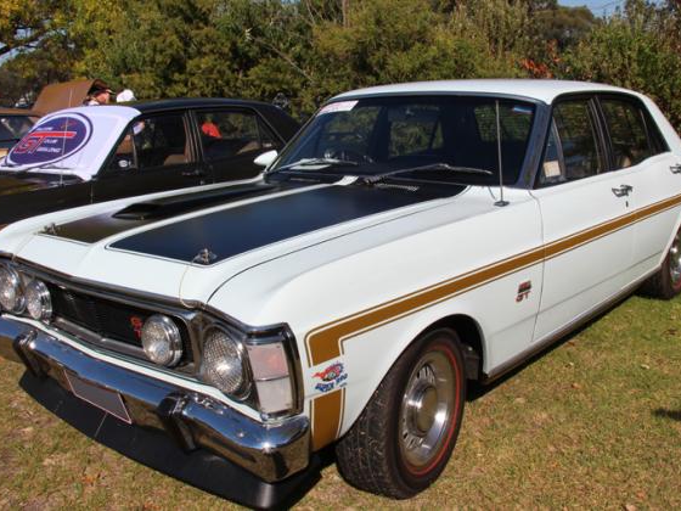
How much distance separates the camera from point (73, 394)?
120 inches

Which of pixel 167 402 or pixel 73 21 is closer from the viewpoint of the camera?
pixel 167 402

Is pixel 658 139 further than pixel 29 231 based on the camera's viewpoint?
Yes

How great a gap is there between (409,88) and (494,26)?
753 centimetres

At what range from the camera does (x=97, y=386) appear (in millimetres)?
2752

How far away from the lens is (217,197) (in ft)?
12.2

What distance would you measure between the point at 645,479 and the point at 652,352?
1.52 meters

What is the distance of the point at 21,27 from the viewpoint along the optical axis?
23012 millimetres

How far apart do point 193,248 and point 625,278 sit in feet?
9.19

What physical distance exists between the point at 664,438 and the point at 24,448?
3210 millimetres

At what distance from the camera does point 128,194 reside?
5.58m

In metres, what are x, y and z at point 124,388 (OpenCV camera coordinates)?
(-0.81, 0.50, 2.64)

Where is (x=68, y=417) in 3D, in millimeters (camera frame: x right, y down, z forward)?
(-1182, 706, 3048)

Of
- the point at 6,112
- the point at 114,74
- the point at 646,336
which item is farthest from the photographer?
the point at 114,74

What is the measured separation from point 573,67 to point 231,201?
7.03 metres

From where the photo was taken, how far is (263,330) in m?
2.25

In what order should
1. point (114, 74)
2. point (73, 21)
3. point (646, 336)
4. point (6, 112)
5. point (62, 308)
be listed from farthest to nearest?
point (73, 21) → point (114, 74) → point (6, 112) → point (646, 336) → point (62, 308)

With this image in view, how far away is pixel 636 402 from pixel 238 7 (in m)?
10.8

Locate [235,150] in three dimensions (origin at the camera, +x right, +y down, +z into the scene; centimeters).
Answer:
(-97, -97, 642)

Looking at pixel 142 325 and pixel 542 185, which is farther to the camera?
pixel 542 185

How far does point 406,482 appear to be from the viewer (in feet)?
9.49

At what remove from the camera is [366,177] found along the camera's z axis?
379 centimetres

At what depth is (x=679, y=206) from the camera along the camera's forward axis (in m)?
4.76
